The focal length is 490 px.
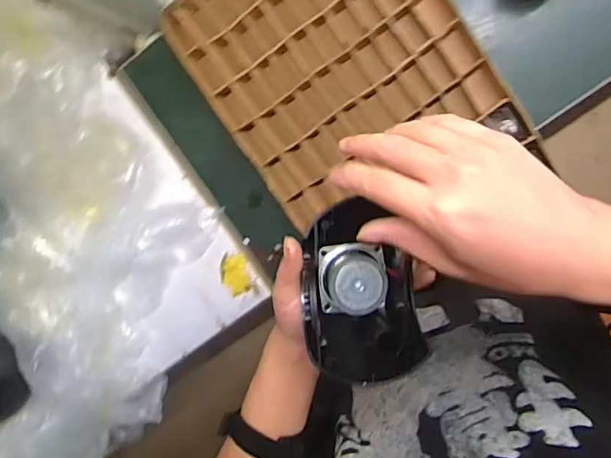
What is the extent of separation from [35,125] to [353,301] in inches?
14.86

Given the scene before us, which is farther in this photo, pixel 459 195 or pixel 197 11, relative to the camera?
pixel 197 11

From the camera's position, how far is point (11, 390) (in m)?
0.714

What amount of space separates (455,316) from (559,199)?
0.276 metres

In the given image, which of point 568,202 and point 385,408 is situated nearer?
point 568,202

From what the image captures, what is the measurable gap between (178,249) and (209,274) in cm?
5.6

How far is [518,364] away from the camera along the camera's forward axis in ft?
1.173

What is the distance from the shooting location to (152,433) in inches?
63.40

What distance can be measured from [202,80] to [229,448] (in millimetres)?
426

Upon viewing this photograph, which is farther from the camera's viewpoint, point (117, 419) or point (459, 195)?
point (117, 419)

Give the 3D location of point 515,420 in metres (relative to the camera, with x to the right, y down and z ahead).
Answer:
(0.131, 0.119, 0.304)

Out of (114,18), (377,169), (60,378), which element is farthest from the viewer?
(60,378)

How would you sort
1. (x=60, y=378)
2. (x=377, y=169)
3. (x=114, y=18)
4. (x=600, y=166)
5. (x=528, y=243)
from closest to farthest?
(x=528, y=243)
(x=377, y=169)
(x=114, y=18)
(x=60, y=378)
(x=600, y=166)

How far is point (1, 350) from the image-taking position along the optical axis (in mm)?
715

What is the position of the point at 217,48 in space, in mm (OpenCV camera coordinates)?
(-110, -228, 612)

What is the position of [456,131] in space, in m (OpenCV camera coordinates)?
(0.083, -0.054, 0.261)

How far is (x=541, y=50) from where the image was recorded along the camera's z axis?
2.078 ft

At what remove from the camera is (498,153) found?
0.806 ft

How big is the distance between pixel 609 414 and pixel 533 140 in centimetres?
36.5

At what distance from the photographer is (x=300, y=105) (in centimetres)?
62.0

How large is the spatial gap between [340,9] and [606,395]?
1.603 ft

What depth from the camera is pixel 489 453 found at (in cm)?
29.3

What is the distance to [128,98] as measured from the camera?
69.2 cm
